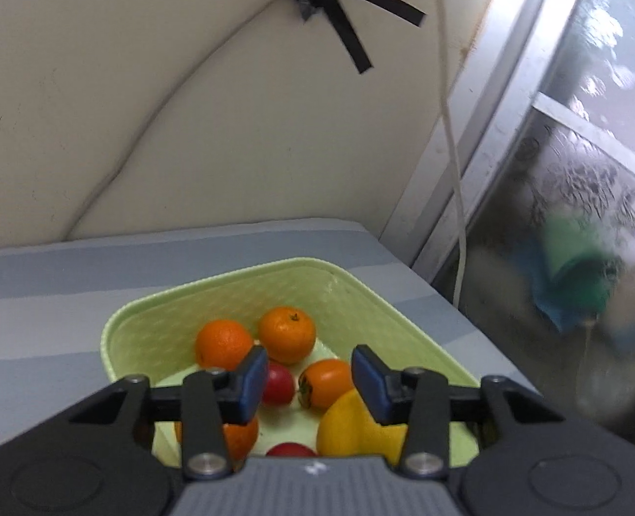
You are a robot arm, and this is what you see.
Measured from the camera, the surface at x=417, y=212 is 495 mm away.
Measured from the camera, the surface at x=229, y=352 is 186 mm away.
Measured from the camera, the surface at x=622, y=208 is 317 mm away.
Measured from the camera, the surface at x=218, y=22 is 239 mm away.
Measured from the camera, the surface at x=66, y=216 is 265 mm away.
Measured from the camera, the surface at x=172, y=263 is 295 mm away.
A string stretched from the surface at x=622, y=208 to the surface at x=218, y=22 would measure 458 mm.
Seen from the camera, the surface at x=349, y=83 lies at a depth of 344 mm.
